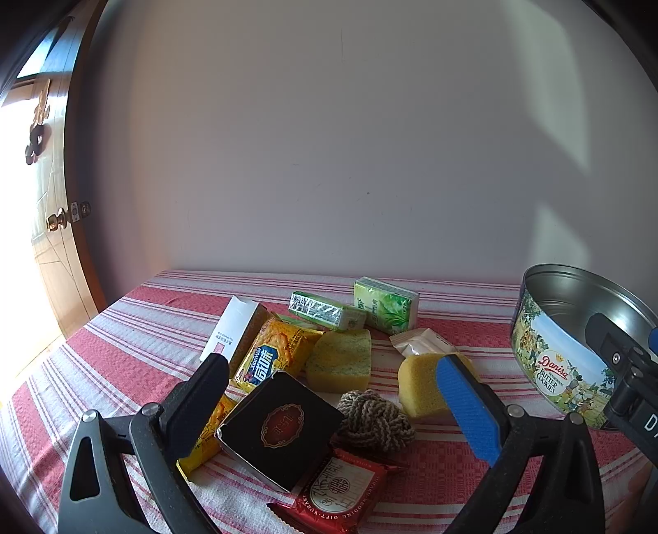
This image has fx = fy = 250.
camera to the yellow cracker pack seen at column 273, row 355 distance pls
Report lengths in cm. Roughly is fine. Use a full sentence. The yellow cracker pack seen at column 273, row 355 sits 19 centimetres from the camera.
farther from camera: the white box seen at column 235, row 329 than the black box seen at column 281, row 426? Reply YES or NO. YES.
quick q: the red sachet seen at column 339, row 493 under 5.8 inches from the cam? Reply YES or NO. YES.
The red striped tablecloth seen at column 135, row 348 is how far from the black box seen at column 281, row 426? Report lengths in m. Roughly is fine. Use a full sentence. The distance from the black box seen at column 281, row 426 to the red striped tablecloth seen at column 135, row 348 is 0.27 metres.
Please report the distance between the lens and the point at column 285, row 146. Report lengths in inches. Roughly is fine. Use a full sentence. Relative to the camera, the point at column 285, row 146 sits at a depth of 14 inches.
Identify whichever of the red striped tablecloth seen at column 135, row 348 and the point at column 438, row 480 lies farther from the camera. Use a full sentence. Between the red striped tablecloth seen at column 135, row 348 and the point at column 438, row 480, the more distant from the lens is the red striped tablecloth seen at column 135, row 348.
